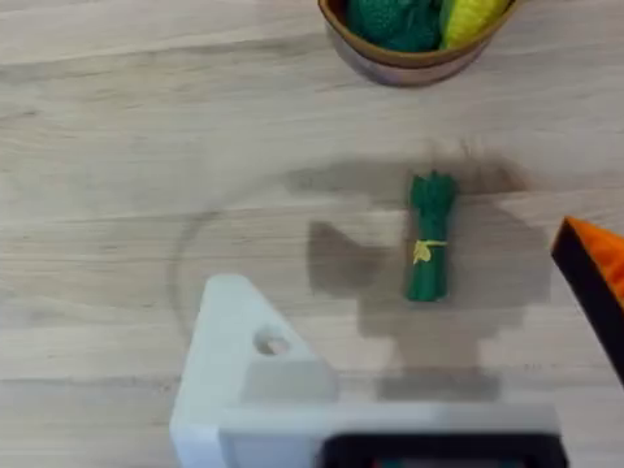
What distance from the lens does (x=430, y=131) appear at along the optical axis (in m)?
0.390

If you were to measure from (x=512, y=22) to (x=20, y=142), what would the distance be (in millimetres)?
442

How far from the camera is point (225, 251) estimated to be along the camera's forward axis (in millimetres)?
405

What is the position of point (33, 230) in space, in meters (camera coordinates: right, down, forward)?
(-0.245, -0.003, 0.428)

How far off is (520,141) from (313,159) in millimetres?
170

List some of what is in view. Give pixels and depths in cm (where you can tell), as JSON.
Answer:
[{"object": "bare white holder", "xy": [245, 358]}, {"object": "green vegetable", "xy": [430, 239], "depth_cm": 35.9}, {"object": "orange-brown bucket", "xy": [407, 64], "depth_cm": 33.4}]

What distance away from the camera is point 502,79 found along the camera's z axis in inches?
15.20

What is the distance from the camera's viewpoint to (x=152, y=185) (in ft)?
1.374

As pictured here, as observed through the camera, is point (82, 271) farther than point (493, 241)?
Yes

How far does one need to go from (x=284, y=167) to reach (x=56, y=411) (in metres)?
0.286

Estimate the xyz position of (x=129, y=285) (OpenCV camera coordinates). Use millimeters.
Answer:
(-157, 44, 414)

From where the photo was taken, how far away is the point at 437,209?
361 mm

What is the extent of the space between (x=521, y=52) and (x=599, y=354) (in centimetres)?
25.0

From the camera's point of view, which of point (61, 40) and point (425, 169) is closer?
point (425, 169)

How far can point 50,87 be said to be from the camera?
439 mm

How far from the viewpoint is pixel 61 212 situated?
42.7cm

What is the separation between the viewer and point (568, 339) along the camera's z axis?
1.186 feet
